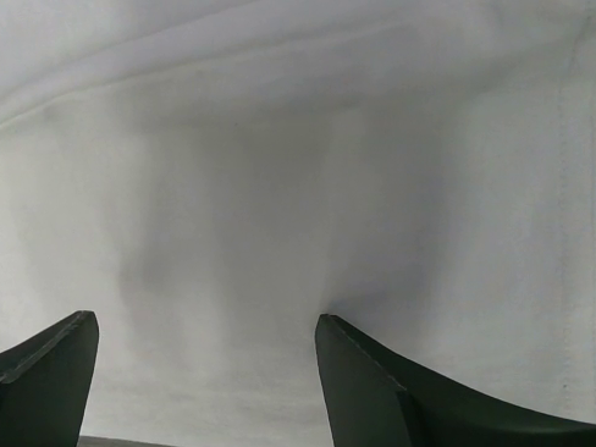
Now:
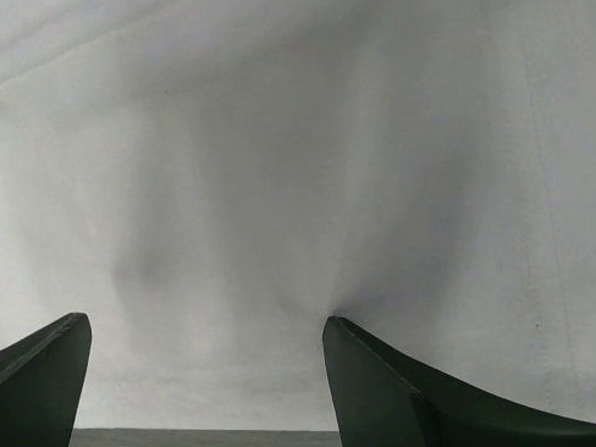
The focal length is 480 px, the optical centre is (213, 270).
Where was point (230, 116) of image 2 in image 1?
[299, 276]
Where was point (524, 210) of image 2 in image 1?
[572, 370]
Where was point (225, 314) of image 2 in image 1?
[286, 438]
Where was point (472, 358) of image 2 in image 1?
out of view
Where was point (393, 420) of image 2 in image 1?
on the gripper
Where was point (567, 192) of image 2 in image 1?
out of view
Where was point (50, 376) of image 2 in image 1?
on the gripper
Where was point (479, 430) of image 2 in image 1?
on the gripper
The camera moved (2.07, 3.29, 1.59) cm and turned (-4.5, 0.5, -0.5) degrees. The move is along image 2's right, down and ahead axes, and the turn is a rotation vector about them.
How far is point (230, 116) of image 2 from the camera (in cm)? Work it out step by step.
In image 1: (299, 276)
Lens distortion: small
Without the rotation = (299, 276) rotated by (4.5, -0.5, 0.5) degrees = (295, 239)
Disparity in y = 239 − 116 = 123 px
Pixels from centre = 239 − 270 = -31 px
Depth = (focal length × move down − pixels from centre × move ahead) / disparity = (480 × 3.29 − (-31) × 1.59) / 123 = (1579.2 − (-49.29)) / 123 = 1628.49 / 123 = 13.2 cm
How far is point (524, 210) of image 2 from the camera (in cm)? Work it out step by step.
In image 1: (572, 370)
Lens distortion: small
Without the rotation = (572, 370) rotated by (4.5, -0.5, 0.5) degrees = (560, 334)
Disparity in y = 334 − 210 = 124 px
Pixels from centre = 334 − 270 = 64 px
Depth = (focal length × move down − pixels from centre × move ahead) / disparity = (480 × 3.29 − 64 × 1.59) / 124 = (1579.2 − 101.76) / 124 = 1477.44 / 124 = 11.9 cm
